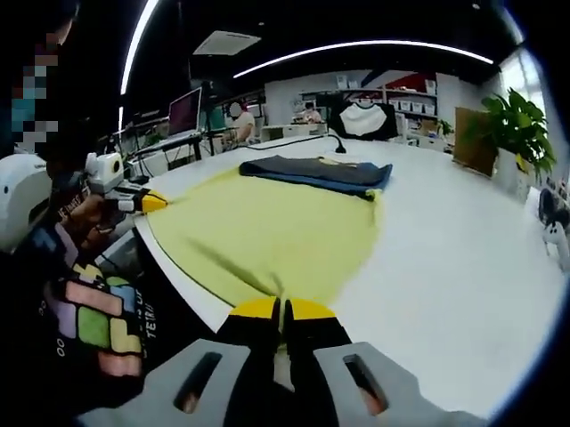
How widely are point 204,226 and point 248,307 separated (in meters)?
0.16

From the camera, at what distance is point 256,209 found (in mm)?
259

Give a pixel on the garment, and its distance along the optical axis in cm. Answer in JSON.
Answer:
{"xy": [267, 236], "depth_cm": 19.7}

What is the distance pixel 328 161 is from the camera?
0.46 meters

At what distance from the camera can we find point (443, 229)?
0.17 metres

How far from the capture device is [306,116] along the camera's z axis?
4.21 meters

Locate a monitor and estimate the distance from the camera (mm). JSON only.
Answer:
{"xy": [184, 110], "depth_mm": 808}

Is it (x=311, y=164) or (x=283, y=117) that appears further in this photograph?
(x=283, y=117)

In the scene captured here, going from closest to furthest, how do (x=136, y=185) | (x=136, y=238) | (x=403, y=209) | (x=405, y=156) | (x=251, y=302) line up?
(x=251, y=302) → (x=403, y=209) → (x=136, y=185) → (x=136, y=238) → (x=405, y=156)

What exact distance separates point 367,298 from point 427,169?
498 millimetres

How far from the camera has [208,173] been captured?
49.1cm

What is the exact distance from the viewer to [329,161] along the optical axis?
46.1cm

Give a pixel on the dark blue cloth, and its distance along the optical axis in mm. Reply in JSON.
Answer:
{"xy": [312, 171], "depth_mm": 379}

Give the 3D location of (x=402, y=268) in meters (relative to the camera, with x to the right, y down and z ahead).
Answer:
(0.105, 0.049, 0.136)

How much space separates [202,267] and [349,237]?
14.9cm

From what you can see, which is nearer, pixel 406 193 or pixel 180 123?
pixel 406 193

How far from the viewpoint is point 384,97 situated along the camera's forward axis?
366.2 cm

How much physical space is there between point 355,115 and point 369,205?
1.11m

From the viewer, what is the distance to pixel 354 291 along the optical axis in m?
0.13

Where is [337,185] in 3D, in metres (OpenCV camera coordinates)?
(0.090, -0.045, 0.299)
